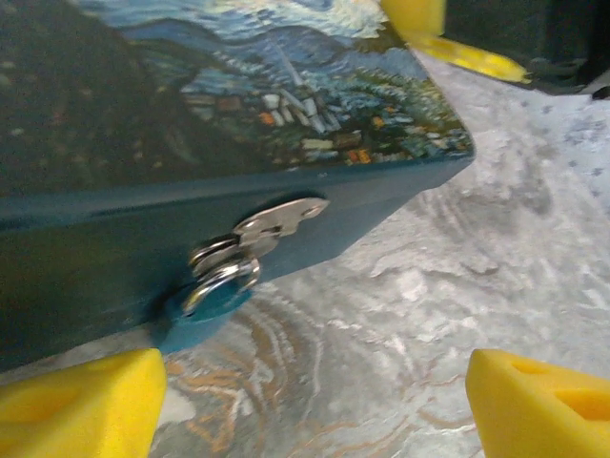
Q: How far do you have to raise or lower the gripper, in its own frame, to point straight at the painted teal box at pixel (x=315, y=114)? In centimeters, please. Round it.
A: Up: 6 cm.
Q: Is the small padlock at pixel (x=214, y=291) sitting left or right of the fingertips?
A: Left.
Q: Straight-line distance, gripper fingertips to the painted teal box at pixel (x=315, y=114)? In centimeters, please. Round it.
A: 6 cm.
